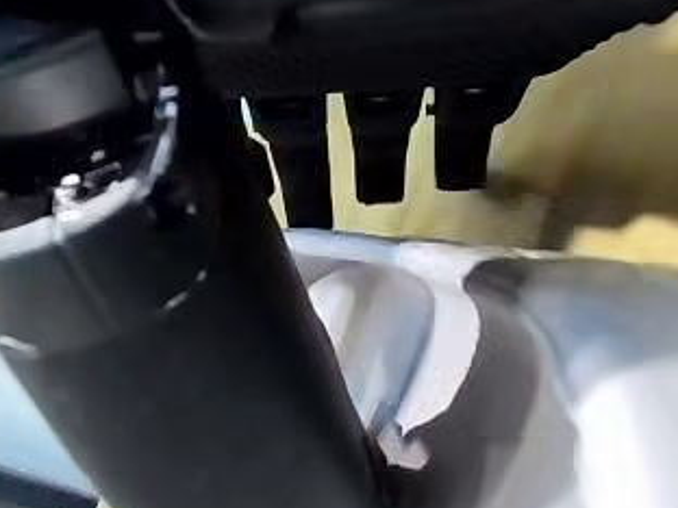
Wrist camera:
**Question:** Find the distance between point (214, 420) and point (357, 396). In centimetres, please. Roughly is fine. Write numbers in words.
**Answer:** six centimetres

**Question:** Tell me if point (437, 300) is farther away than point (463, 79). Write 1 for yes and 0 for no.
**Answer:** 1

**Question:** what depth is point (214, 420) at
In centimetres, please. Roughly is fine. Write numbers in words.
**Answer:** seven centimetres

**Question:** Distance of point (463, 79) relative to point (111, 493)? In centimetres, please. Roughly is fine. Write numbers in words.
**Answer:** six centimetres

